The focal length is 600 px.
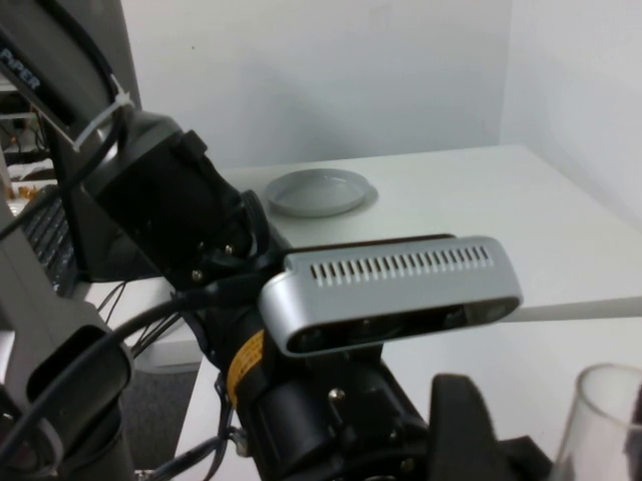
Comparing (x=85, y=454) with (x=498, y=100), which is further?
(x=498, y=100)

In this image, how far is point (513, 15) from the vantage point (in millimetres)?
1474

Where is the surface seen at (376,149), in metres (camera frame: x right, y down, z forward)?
(0.182, -0.280, 1.732)

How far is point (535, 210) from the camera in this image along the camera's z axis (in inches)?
41.23

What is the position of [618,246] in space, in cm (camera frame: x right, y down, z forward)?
(45.7, -0.2, 91.6)

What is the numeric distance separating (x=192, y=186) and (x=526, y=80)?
128.0cm

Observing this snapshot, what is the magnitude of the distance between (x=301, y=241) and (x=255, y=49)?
2.759 feet

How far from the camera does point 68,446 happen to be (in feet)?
1.336

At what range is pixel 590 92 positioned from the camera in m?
1.084

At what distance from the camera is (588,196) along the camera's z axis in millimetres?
1086

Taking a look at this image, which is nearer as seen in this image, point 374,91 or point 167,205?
point 167,205

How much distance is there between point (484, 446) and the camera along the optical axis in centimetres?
8.4

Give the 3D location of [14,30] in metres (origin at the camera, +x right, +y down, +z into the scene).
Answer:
(-0.150, -0.110, 0.307)

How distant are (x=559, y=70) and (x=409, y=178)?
36.2 centimetres

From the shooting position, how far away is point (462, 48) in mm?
1565

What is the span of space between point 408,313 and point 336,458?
6.3cm

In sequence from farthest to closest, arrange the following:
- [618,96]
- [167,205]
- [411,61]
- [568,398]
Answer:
[411,61], [618,96], [568,398], [167,205]

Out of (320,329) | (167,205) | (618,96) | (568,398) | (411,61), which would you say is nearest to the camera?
(320,329)

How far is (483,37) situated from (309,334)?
5.008ft

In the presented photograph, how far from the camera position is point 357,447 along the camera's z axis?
0.215 metres

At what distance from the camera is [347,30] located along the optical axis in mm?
1589

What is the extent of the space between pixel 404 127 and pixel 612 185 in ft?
2.456

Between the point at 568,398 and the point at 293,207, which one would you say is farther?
the point at 293,207
